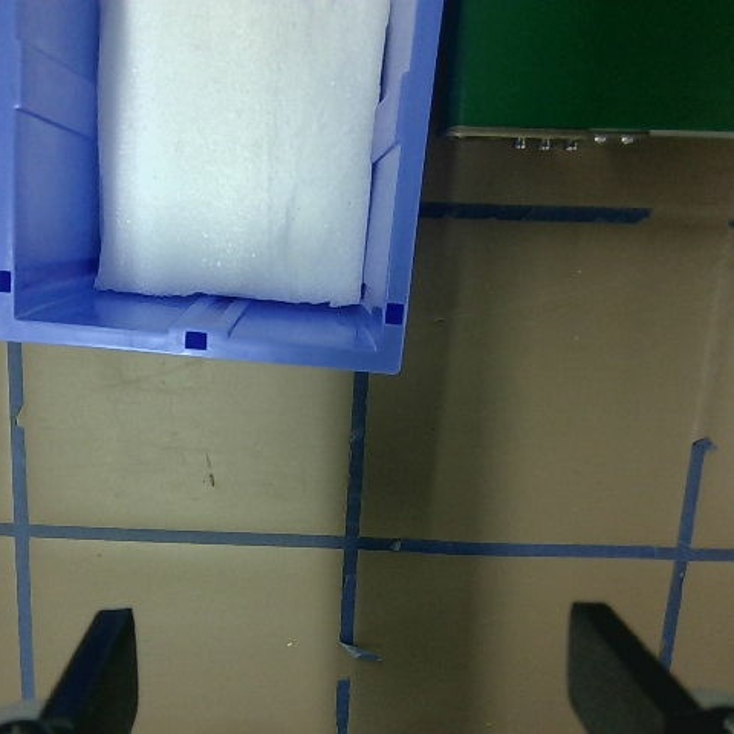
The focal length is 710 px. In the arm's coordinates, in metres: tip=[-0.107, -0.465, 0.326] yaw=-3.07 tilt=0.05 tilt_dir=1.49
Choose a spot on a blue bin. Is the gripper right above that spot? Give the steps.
Blue bin: pixel (48, 302)
Where the gripper would land: (316, 375)
Gap right in the picture: about -0.146 m
Gap up in the picture: about 0.062 m
Picture right, in the arm's axes = (cos(yaw), sin(yaw)) = (cos(-3.07), sin(-3.07)) = (-0.997, -0.072)
Picture up, in the arm's axes = (-sin(yaw), cos(yaw)) = (0.072, -0.997)
Move = gap right * picture right + gap up * picture up = -0.146 * (-0.997, -0.072) + 0.062 * (0.072, -0.997) = (0.150, -0.051) m
New position = tip + move = (-0.107, -0.465) + (0.150, -0.051) = (0.043, -0.516) m
Distance to move = sqrt(0.150^2 + (-0.051)^2) = 0.158 m
Lined up (within 0.02 m)? 0.158 >= 0.02, so no
